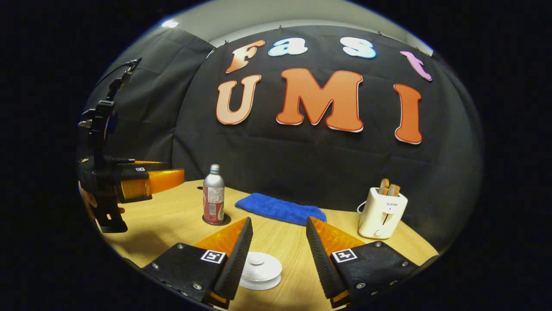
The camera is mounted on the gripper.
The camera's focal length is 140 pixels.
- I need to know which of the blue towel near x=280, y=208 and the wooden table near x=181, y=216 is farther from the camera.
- The blue towel, I'd say.
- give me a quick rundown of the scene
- A gripper with orange fingers is over a wooden table holding a bottle, a folded cloth, a toaster with bread in it and a round white object. Behind the table is a dark curtain with big letters spelling Fast UMI. Another gripper-like device pokes in from the left.
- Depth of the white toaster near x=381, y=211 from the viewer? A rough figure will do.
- That's 27 centimetres.
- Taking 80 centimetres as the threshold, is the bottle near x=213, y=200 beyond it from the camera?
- No
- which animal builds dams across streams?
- Beavers build dams out of branches and mud.
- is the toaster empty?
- no, there's bread in it
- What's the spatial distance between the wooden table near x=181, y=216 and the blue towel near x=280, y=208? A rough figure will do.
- Just about 37 centimetres.
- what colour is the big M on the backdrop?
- orange-red
